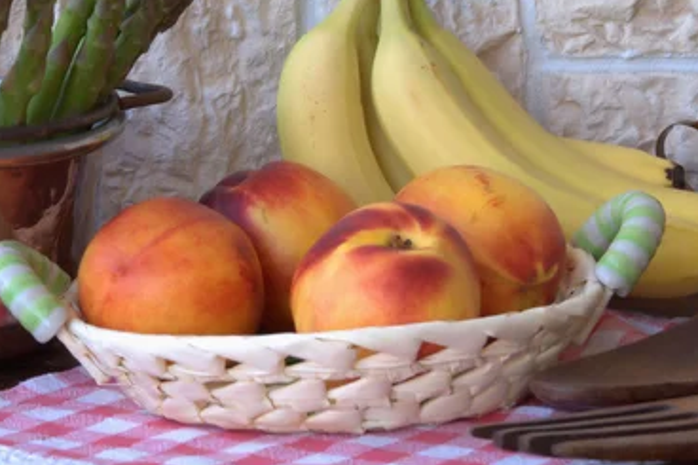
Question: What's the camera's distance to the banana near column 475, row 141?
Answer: Somewhere near 1025 mm.

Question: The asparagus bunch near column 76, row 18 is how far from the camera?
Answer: 949 mm or so.

